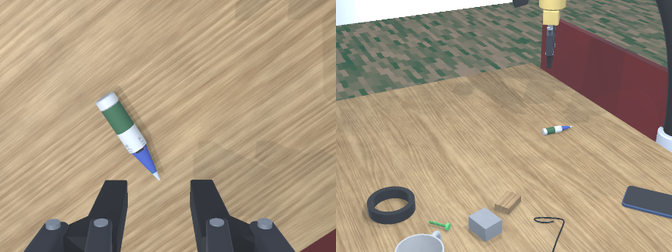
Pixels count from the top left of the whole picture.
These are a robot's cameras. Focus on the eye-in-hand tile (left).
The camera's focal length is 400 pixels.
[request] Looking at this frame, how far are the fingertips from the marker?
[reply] ~17.0 centimeters
